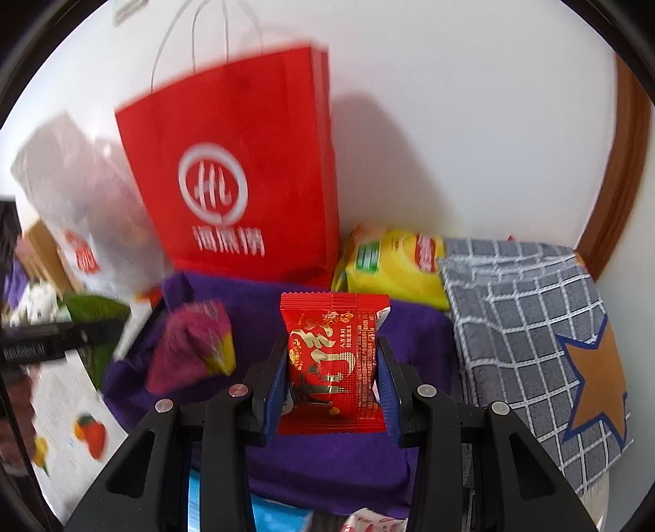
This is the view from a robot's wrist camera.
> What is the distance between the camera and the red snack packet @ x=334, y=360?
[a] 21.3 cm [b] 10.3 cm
b
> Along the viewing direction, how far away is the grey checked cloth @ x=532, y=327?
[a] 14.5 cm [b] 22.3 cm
b
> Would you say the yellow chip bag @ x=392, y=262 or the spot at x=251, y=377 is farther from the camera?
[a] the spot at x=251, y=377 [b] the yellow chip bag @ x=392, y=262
b
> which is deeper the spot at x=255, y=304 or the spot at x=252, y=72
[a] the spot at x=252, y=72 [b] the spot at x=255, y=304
b
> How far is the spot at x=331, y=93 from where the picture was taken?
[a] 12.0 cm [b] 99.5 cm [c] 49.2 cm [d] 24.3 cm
d
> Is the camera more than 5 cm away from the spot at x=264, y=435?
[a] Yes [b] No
a
